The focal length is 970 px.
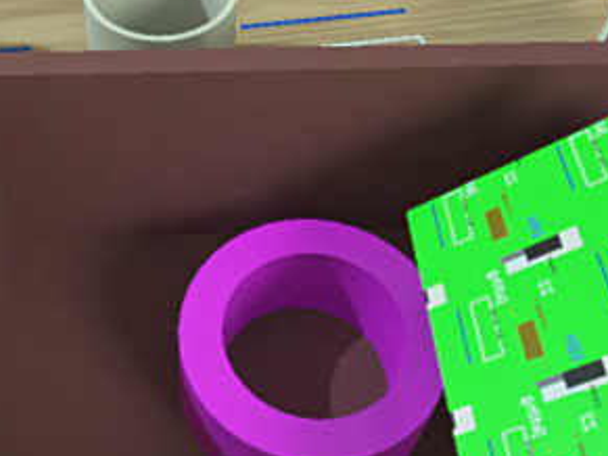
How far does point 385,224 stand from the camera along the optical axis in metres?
0.487

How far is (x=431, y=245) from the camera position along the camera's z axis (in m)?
0.368

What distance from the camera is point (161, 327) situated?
447mm

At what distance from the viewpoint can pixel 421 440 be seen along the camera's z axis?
1.412ft

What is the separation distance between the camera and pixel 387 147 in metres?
0.434

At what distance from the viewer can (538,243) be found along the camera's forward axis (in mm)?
343
